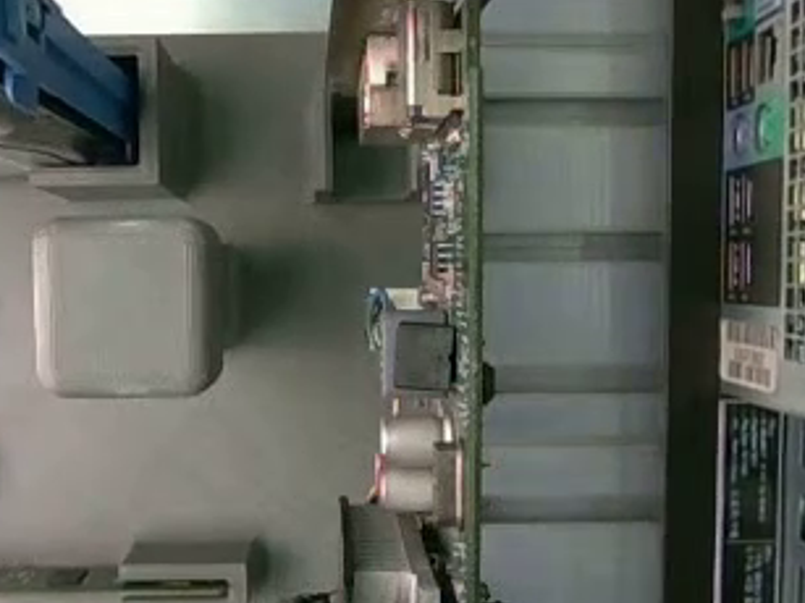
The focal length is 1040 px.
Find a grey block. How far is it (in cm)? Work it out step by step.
Location: (132, 300)
Edge pixels: (35, 302), (218, 302)
Apparent size = 218 − 35 = 183 px
True size ≈ 2.9 cm
Distance from the camera = focal length × true size / apparent size = 1040 × 2.9 / 183 = 16.5 cm
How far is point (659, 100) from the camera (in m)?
0.30
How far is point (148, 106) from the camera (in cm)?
26.2
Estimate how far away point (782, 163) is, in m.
0.26
